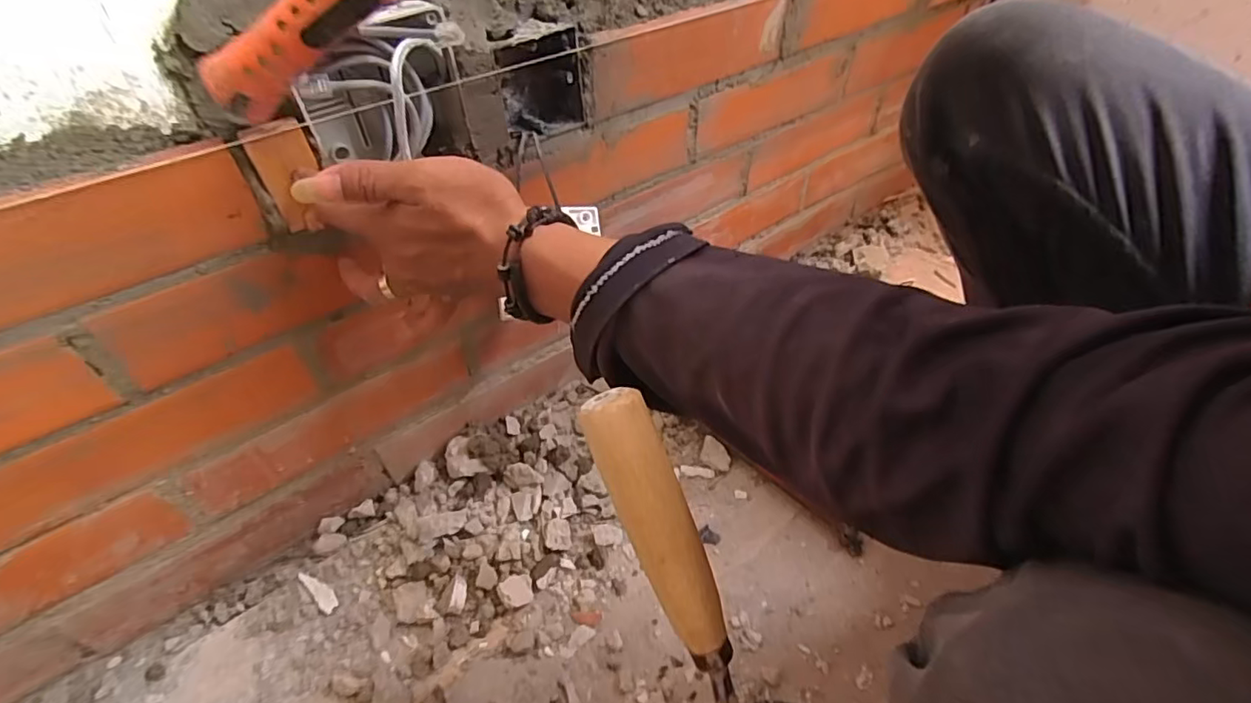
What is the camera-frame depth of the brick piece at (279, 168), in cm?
35.3
